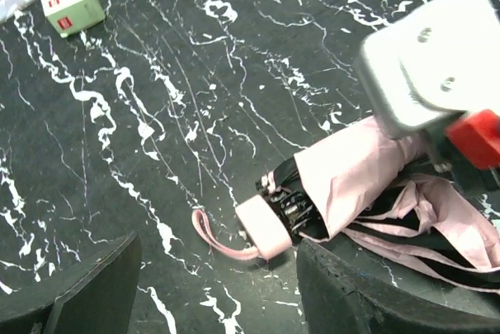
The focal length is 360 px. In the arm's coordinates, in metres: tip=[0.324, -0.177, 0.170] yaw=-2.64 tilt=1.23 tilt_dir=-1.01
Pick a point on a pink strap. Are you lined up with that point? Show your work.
Pink strap: at (248, 254)
Spot straight below the gripper: (247, 286)
Gap right in the image ≈ 0.003 m
Gap up in the image ≈ 0.024 m
Image right, in the arm's axes = (cos(yaw), sin(yaw)) = (cos(-2.64), sin(-2.64)) = (-0.877, -0.481)
Image up, in the arm's axes = (-sin(yaw), cos(yaw)) = (0.481, -0.877)
Move = gap right × image right + gap up × image up = 0.003 × (-0.877, -0.481) + 0.024 × (0.481, -0.877) = (0.009, -0.022) m
Goal = tip + move = (0.324, -0.177) + (0.009, -0.022) = (0.333, -0.199) m
Distance to move = √(0.009² + (-0.022)²) = 0.024 m
Lined up (within 0.02 m)? 0.024 ≥ 0.02, so no
